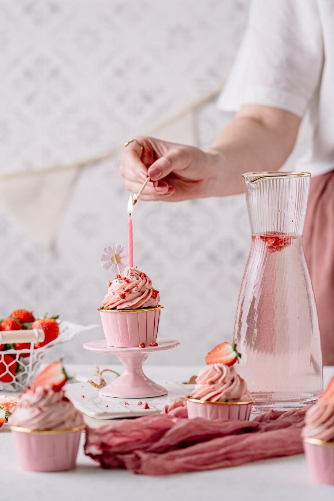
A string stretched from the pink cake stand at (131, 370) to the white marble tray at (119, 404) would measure 7 cm.
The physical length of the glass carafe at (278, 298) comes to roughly 27 cm.
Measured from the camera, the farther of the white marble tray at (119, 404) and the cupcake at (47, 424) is the white marble tray.
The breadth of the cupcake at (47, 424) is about 7 cm.
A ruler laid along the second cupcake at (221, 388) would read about 8 cm.
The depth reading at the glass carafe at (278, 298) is 105 cm.
